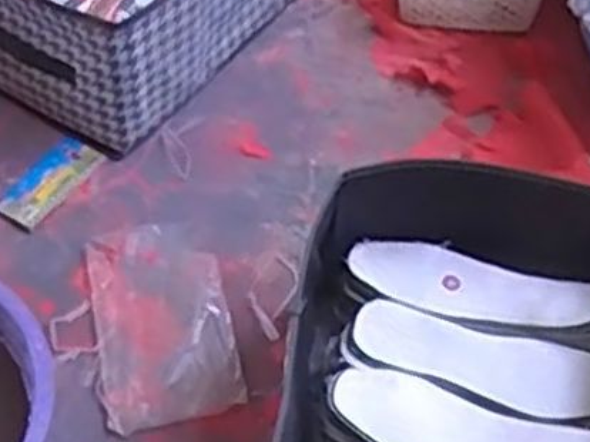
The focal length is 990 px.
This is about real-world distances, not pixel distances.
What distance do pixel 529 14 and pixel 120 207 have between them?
1.793 ft

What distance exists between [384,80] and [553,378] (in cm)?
46.4

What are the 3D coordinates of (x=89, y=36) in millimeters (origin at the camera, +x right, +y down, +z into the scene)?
(-199, -179, 954)

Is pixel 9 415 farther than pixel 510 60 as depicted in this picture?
No

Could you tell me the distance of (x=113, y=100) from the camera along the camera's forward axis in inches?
39.68

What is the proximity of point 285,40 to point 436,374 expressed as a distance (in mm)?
520

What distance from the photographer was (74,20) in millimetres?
950

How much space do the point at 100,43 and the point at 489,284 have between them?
1.414ft

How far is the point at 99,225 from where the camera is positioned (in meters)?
1.016

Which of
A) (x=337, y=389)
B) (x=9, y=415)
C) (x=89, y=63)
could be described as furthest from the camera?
(x=89, y=63)

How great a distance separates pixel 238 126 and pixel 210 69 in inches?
2.98

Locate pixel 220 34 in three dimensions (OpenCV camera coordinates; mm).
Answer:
(-83, -206, 1097)

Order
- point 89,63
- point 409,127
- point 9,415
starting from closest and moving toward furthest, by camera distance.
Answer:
point 9,415, point 89,63, point 409,127

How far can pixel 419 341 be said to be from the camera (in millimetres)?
836

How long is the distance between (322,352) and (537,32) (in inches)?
20.95

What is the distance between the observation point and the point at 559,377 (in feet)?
2.720

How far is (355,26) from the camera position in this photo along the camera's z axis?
3.995 feet

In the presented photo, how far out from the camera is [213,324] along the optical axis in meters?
0.945

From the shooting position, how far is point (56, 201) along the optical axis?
1.044 meters

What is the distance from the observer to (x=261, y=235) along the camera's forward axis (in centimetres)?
102.1

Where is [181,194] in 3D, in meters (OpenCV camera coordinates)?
(-0.119, -0.028, 1.039)

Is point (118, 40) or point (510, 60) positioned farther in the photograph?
point (510, 60)

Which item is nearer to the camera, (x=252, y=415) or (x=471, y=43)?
(x=252, y=415)
